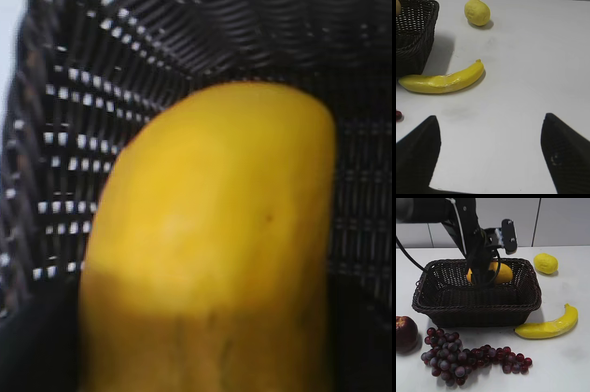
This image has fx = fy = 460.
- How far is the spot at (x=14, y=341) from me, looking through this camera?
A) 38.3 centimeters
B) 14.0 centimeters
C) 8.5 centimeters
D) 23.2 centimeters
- C
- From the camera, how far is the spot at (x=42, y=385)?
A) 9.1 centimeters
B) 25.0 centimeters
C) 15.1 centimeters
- A
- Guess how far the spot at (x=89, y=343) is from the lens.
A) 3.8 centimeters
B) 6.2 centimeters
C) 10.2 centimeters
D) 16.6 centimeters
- C
